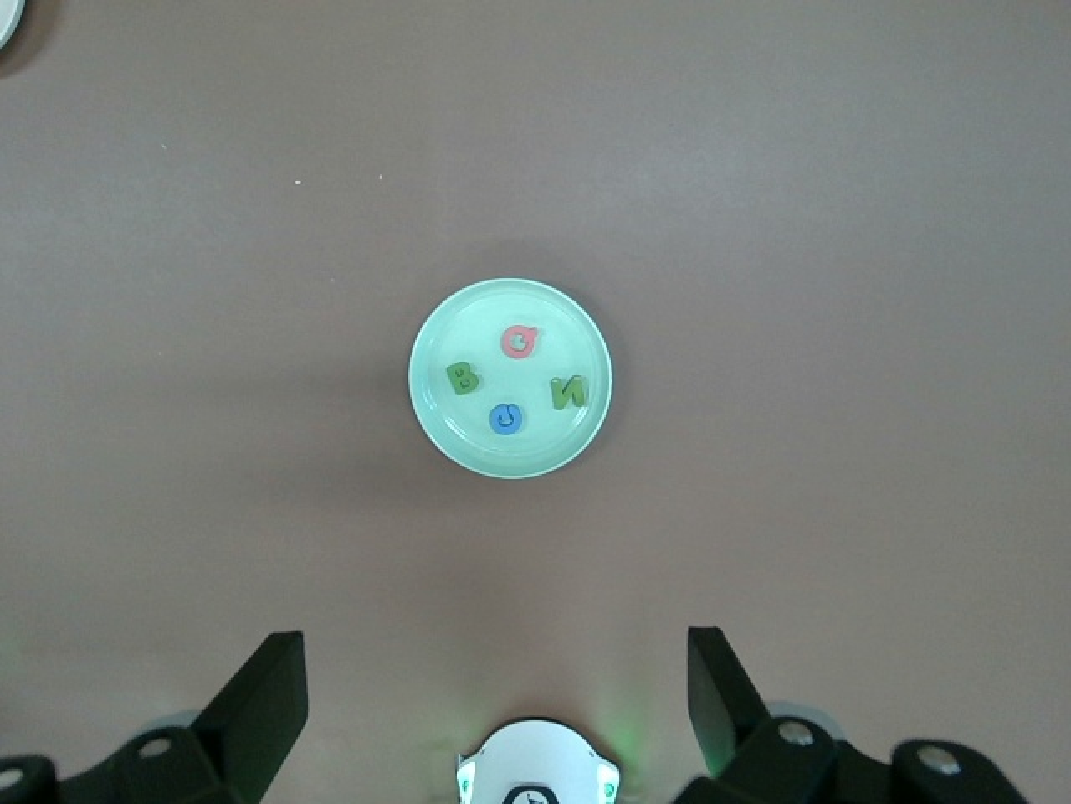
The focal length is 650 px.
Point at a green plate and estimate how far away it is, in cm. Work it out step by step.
Location: (511, 372)
Edge pixels: (439, 307), (581, 449)
Size in the image = sqrt((581 - 439)^2 + (449 - 307)^2) = 201 px
Physical size ≈ 19.7 cm
Depth = focal length * physical size / size in the image = 650 * 19.7 / 201 = 63.7 cm
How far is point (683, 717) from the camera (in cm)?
73.2
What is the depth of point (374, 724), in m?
0.755
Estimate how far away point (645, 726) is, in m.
0.738
